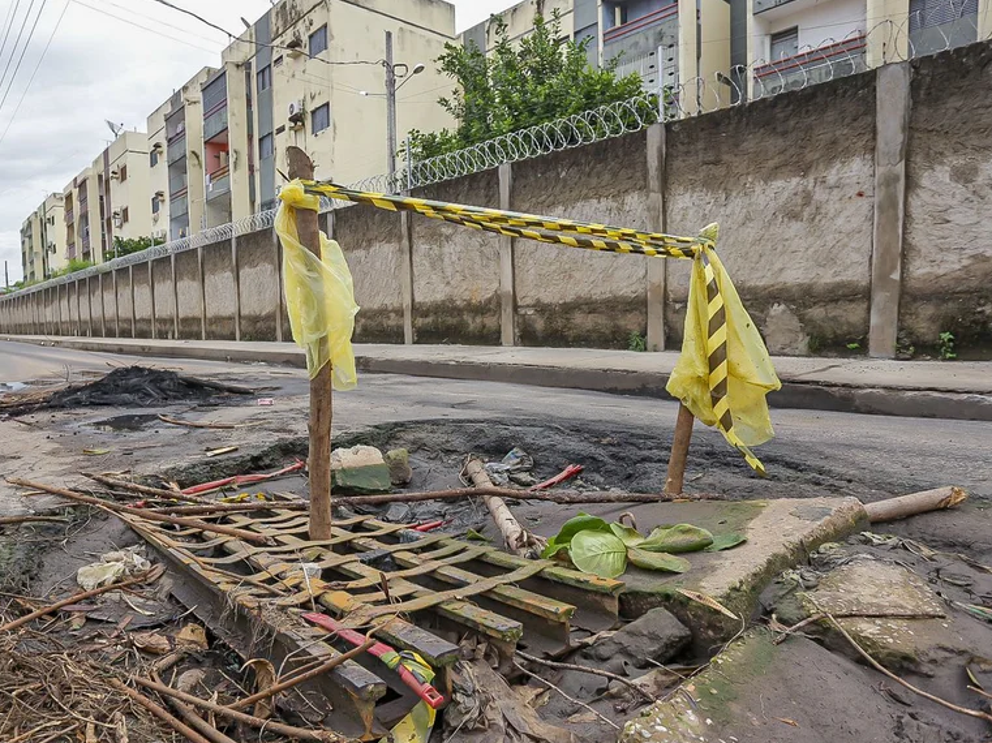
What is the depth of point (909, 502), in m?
2.506
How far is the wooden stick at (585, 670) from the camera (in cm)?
172.5
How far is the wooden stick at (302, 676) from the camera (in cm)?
162.5
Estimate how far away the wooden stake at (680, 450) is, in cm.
286.3
